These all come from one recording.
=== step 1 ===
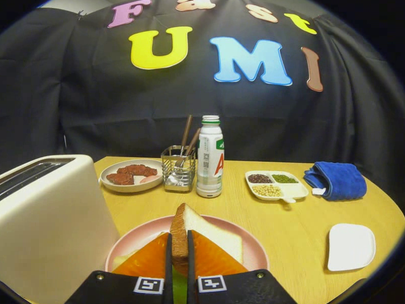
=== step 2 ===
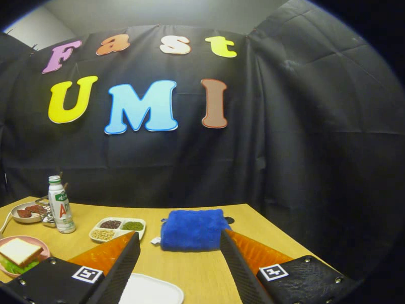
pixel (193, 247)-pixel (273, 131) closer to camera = pixel (193, 247)
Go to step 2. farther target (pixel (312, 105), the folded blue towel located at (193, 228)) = pixel (312, 105)
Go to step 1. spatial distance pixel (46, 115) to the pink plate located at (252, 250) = 112.1 cm
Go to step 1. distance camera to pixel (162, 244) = 10.7 cm
